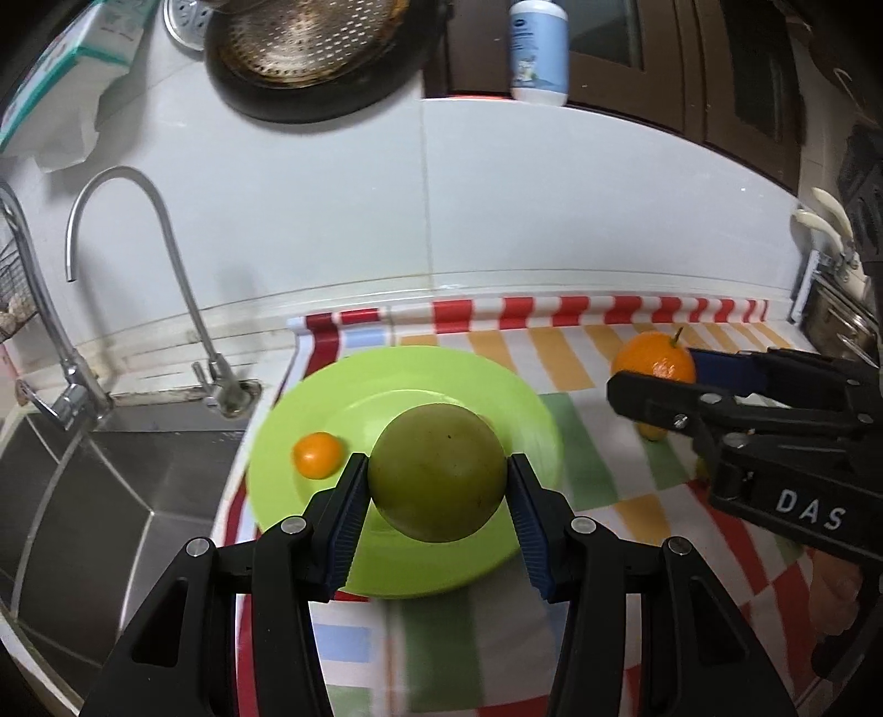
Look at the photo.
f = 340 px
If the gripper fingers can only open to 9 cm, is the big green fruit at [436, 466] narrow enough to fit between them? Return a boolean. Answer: True
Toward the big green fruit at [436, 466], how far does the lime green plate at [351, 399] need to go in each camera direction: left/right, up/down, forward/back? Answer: Right by 7.2 cm; down by 0.6 cm; back by 18.3 cm.
